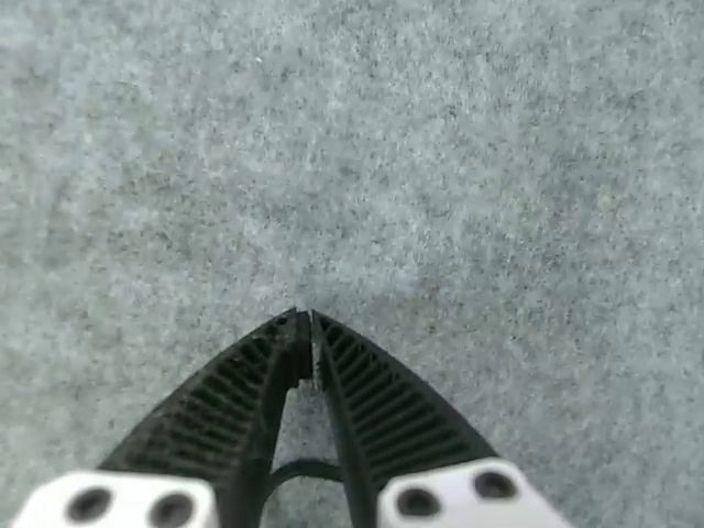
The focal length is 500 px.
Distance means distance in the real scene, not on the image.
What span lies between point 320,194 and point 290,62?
0.120 ft

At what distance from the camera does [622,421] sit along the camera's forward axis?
139mm

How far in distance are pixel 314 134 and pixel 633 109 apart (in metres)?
0.092

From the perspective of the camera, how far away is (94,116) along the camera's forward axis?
129 mm

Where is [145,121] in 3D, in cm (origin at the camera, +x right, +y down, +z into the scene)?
(-5.2, -3.5, 13.0)

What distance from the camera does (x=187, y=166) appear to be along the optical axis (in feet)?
0.428

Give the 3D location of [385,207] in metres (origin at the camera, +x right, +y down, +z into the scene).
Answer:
(0.011, -0.014, 0.135)

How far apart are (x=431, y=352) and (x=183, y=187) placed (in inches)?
3.10

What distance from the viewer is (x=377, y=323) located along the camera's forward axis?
0.437 ft

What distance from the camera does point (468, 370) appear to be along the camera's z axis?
0.135 m

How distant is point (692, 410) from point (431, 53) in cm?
12.4

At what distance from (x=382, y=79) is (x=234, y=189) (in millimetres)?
50

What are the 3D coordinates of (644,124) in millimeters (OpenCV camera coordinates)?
(86, -38, 145)

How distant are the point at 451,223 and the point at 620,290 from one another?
0.052 m

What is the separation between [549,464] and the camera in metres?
0.136

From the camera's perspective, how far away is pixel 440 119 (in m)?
0.138

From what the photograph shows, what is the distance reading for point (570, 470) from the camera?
0.449ft

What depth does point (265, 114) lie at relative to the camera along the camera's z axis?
5.25 inches
